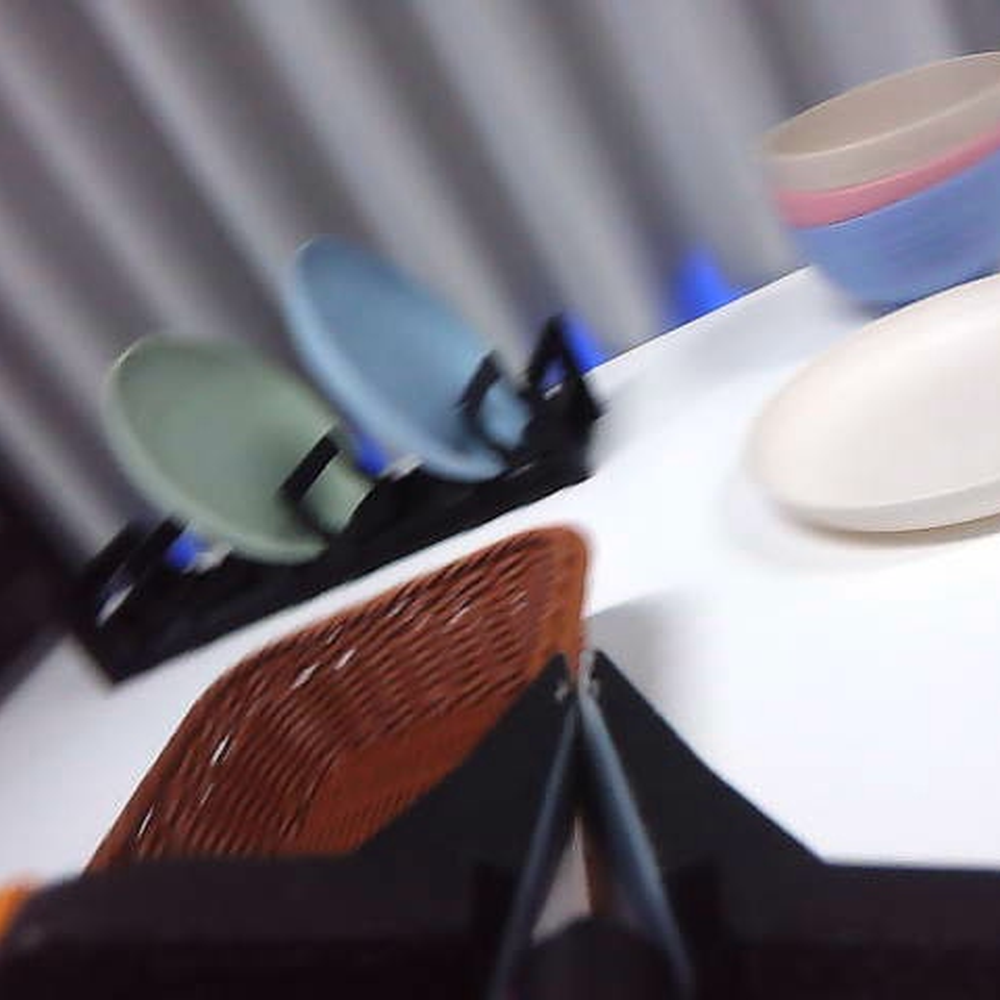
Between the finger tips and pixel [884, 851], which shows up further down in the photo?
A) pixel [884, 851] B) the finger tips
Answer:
A
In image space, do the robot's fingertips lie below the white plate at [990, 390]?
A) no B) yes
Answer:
B
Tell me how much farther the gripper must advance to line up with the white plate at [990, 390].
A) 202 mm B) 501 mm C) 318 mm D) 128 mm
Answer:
C
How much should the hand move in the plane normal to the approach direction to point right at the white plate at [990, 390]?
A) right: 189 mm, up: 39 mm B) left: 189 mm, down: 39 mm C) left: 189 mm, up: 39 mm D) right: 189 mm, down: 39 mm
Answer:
D
